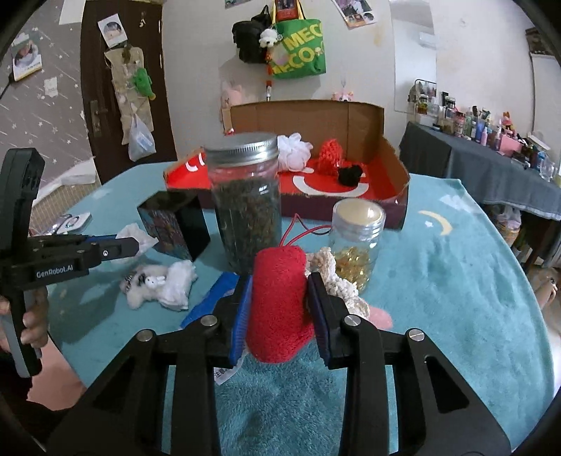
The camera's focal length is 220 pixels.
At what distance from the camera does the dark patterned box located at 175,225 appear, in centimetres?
20.1 cm.
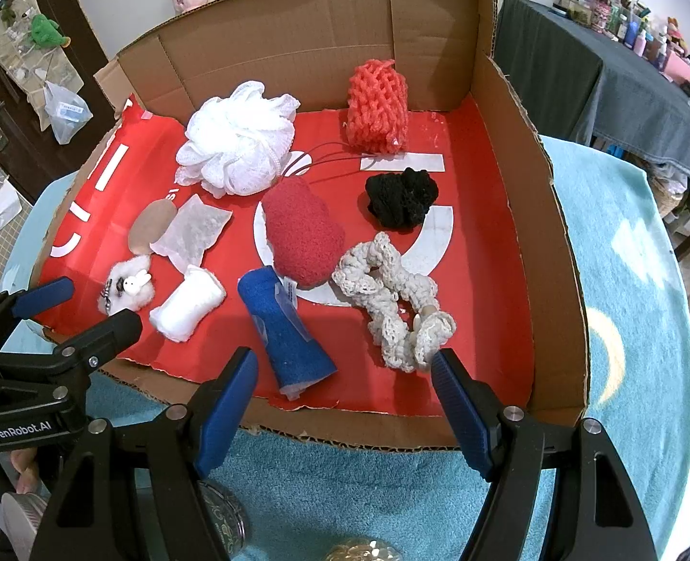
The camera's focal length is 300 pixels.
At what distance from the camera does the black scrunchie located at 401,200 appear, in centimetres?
16.5 cm.
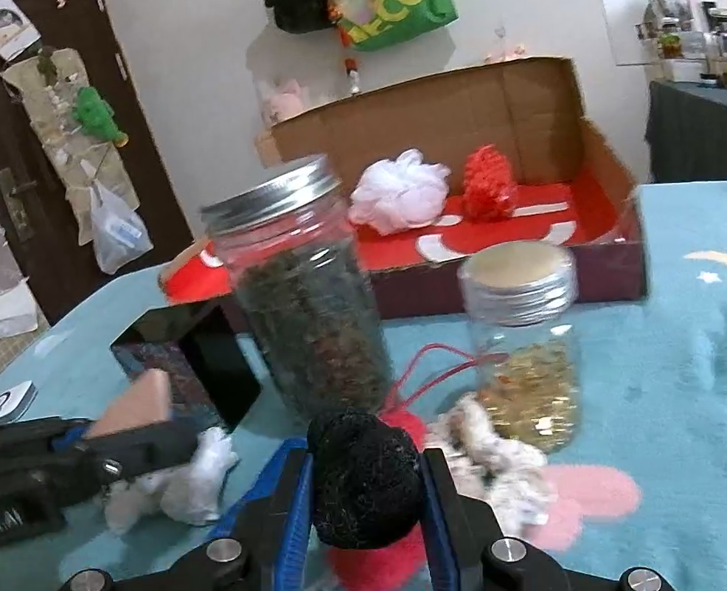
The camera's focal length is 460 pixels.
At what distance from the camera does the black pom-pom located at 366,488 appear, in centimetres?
10.1 cm.
